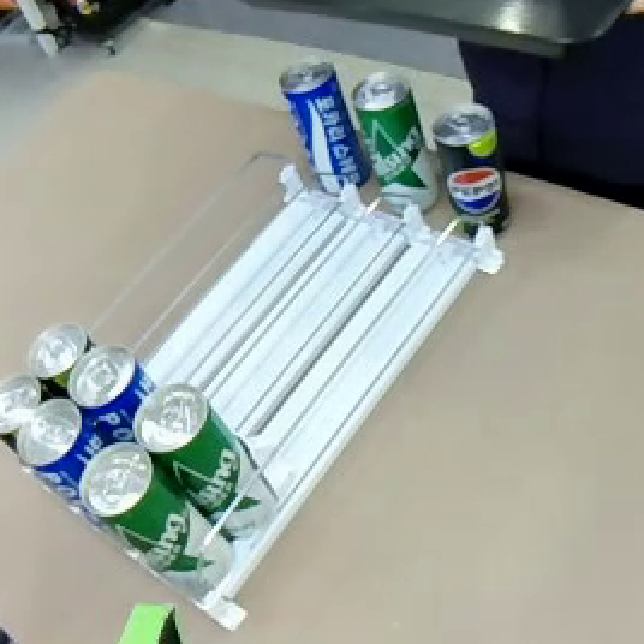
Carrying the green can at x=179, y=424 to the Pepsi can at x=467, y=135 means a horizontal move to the right in the frame.
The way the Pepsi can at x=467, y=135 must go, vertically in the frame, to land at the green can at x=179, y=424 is down.
